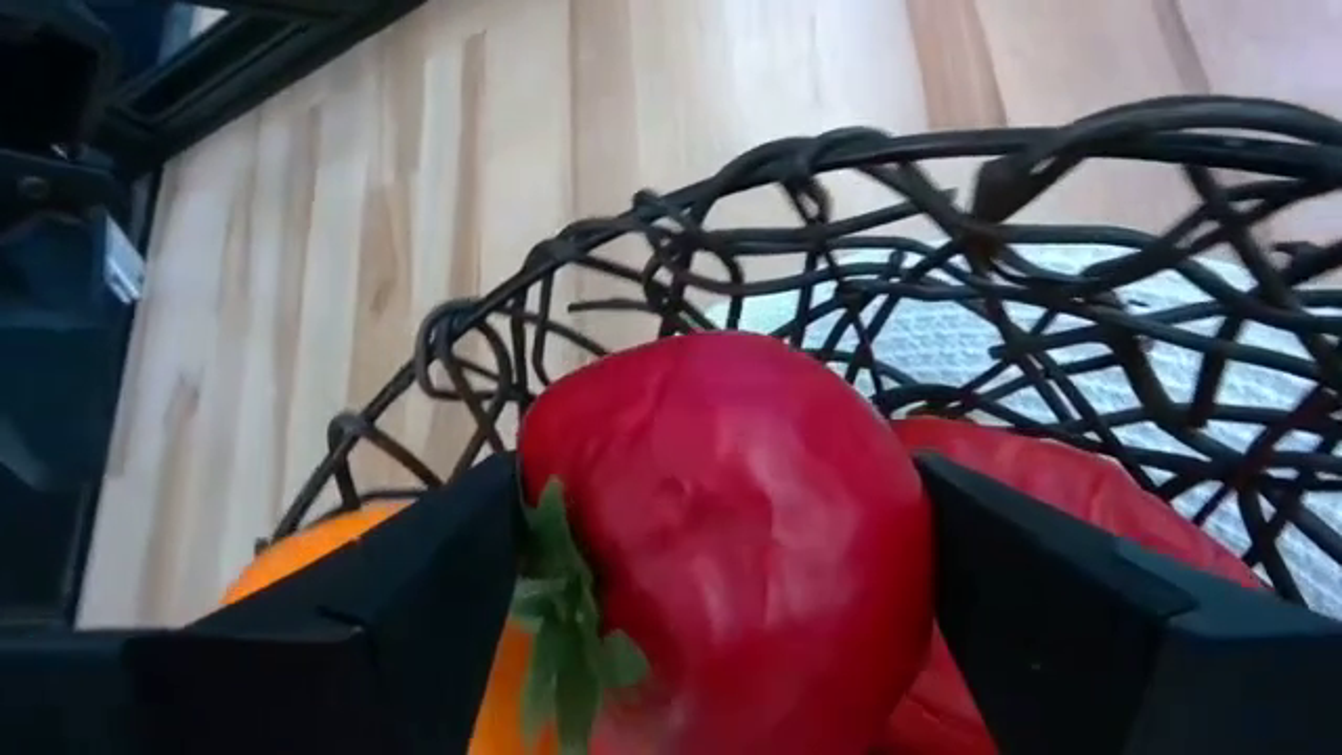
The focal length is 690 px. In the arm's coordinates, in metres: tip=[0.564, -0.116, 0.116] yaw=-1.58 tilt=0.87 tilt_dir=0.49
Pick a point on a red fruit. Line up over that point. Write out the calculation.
Red fruit: at (722, 523)
Going straight down, the gripper lands at: (736, 497)
Error right in the picture ~ 0.009 m (measured parallel to the ground, though from here the point appears left of the landing spot)
Error up in the picture ~ -0.008 m
Picture right, in the arm's axes = (cos(yaw), sin(yaw)) = (cos(-1.58), sin(-1.58)) = (-0.009, -1.000)
Picture up, in the arm's axes = (-sin(yaw), cos(yaw)) = (1.000, -0.009)
Move = error right * picture right + error up * picture up = 0.009 * (-0.009, -1.000) + (-0.008) * (1.000, -0.009) = (-0.008, -0.009) m
Goal = tip + move = (0.564, -0.116) + (-0.008, -0.009) = (0.556, -0.125) m
Length of the move = sqrt((-0.008)**2 + (-0.009)**2) = 0.012 m
Lined up already (within 0.02 m)? 0.012 < 0.02, so yes
